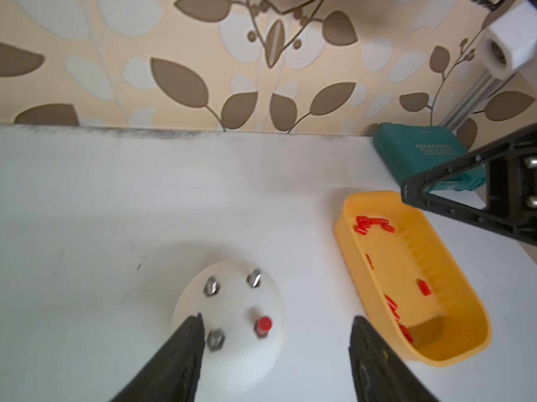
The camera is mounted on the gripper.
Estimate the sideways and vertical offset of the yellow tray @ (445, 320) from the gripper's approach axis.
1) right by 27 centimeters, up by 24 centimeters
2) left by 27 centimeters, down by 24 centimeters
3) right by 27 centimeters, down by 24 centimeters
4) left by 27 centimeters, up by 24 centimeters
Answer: 3) right by 27 centimeters, down by 24 centimeters
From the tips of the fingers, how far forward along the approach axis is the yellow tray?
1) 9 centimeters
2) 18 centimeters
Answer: 2) 18 centimeters
